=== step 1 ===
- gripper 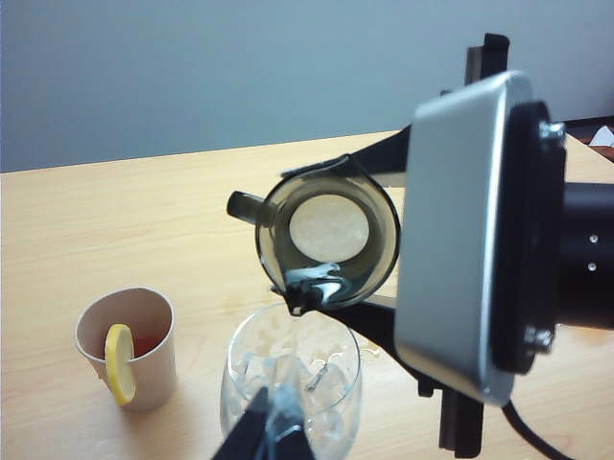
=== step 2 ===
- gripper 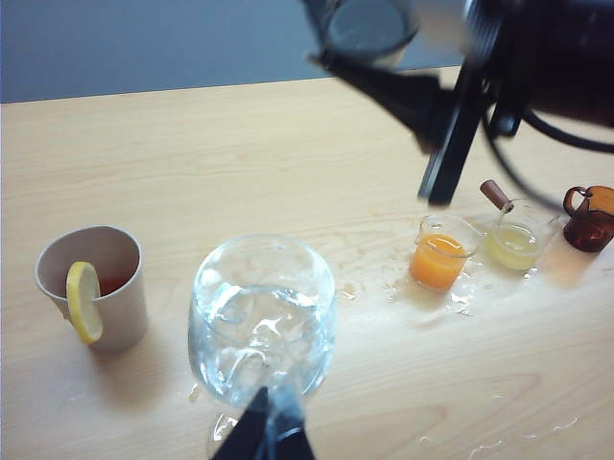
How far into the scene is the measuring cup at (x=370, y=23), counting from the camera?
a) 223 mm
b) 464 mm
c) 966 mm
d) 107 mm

a

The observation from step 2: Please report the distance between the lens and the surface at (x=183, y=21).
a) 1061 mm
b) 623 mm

b

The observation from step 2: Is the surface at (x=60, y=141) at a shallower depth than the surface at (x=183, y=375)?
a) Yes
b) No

b

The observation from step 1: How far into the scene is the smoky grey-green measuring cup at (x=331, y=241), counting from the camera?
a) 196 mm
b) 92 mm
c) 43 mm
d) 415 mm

a

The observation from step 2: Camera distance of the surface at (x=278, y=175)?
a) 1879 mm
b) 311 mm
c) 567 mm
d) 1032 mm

c

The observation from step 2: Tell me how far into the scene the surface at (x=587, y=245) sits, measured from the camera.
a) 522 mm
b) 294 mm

a

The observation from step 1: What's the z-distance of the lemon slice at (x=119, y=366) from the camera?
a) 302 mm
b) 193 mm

a

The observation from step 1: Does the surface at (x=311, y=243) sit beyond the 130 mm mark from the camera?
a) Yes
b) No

a

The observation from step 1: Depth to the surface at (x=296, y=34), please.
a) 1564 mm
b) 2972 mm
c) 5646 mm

a

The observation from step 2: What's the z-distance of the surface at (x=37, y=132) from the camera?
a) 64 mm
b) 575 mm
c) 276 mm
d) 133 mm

b

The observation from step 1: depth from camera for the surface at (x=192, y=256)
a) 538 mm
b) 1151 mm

a

